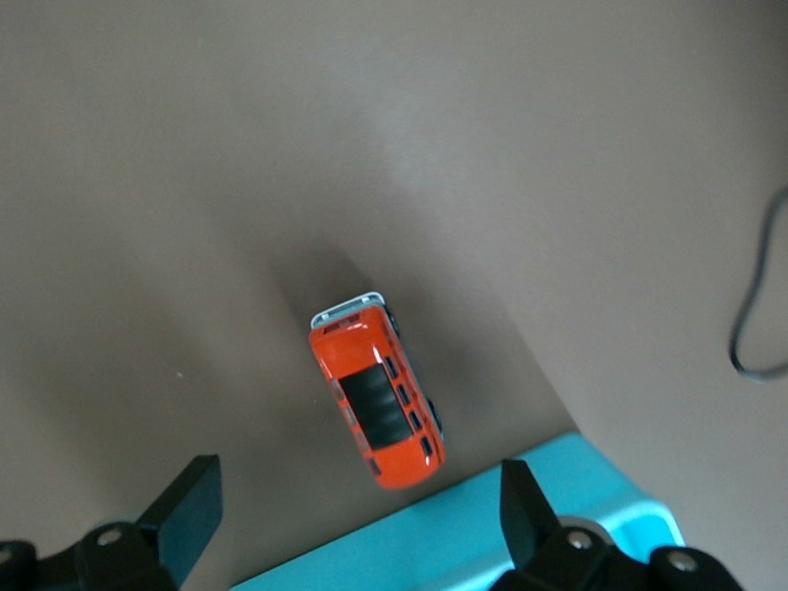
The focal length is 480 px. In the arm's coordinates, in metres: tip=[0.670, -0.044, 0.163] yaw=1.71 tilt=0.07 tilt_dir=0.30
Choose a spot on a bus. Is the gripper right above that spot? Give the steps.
Bus: at (376, 393)
Where the gripper would land: (373, 366)
Gap right in the picture ≈ 0.001 m
Gap up in the picture ≈ -0.016 m
Picture right, in the arm's axes = (cos(yaw), sin(yaw)) = (cos(1.71), sin(1.71)) = (-0.139, 0.990)
Picture up, in the arm's axes = (-sin(yaw), cos(yaw)) = (-0.990, -0.139)
Move = gap right · picture right + gap up · picture up = 0.001 · (-0.139, 0.990) + (-0.016) · (-0.990, -0.139) = (0.016, 0.003) m
New position = tip + move = (0.670, -0.044) + (0.016, 0.003) = (0.686, -0.041) m
Length of the move = √(0.016² + 0.003²) = 0.016 m
Lined up (within 0.02 m)? 0.016 < 0.02, so yes
